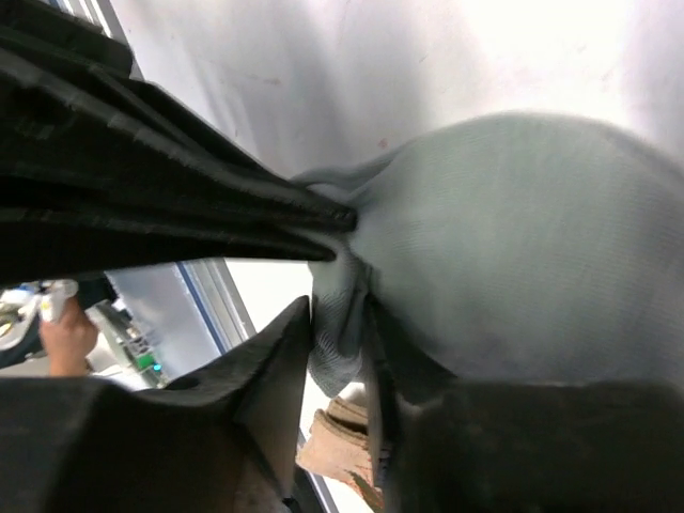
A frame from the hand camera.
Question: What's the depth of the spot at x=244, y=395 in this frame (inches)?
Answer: 2.7in.

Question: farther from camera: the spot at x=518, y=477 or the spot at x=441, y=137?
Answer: The spot at x=441, y=137.

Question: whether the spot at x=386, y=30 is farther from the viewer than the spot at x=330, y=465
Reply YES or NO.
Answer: NO.

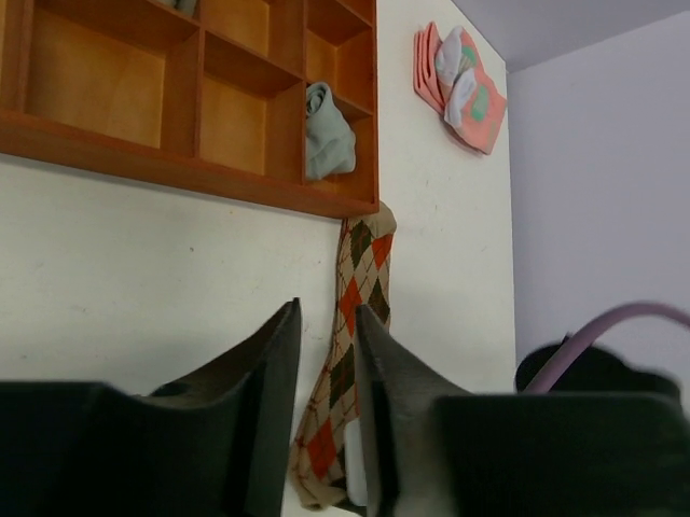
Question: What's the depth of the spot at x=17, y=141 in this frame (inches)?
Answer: 7.9in.

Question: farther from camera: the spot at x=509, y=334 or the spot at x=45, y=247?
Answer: The spot at x=509, y=334.

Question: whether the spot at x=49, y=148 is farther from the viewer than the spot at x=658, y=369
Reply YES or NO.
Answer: NO.

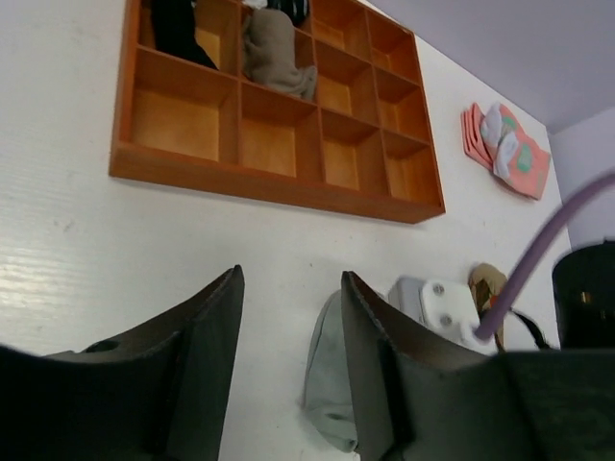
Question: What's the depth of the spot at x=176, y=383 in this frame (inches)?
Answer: 2.9in.

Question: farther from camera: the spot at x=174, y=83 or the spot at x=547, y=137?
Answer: The spot at x=547, y=137.

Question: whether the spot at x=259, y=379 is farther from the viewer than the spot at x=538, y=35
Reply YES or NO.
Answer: NO.

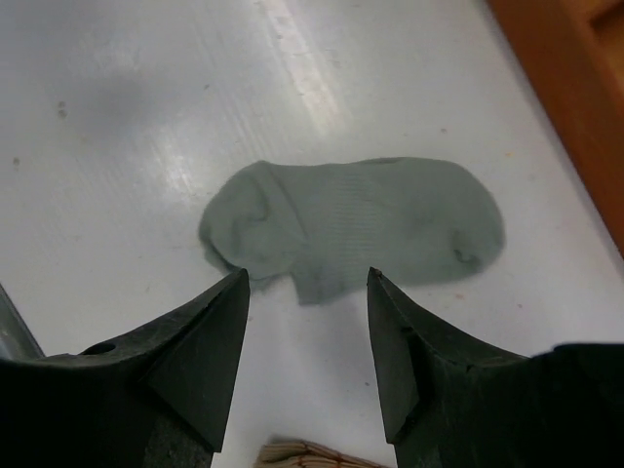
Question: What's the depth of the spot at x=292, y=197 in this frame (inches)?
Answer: 9.1in.

